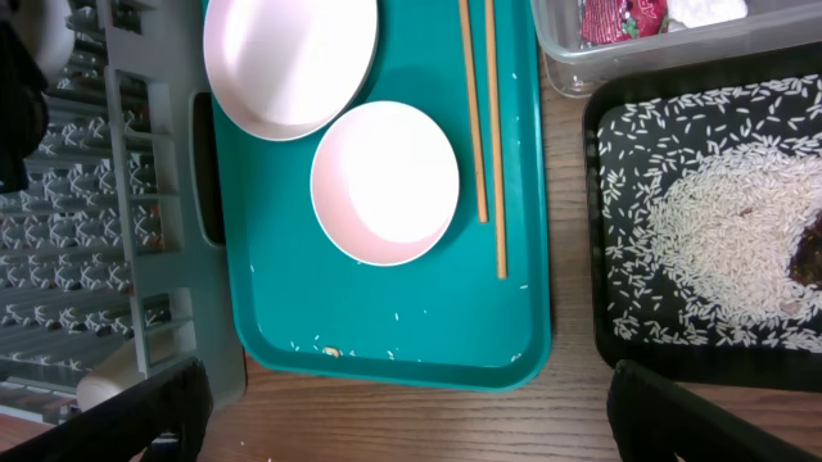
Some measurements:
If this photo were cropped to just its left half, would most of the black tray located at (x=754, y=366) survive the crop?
no
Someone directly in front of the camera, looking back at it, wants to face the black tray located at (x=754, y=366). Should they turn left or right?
left
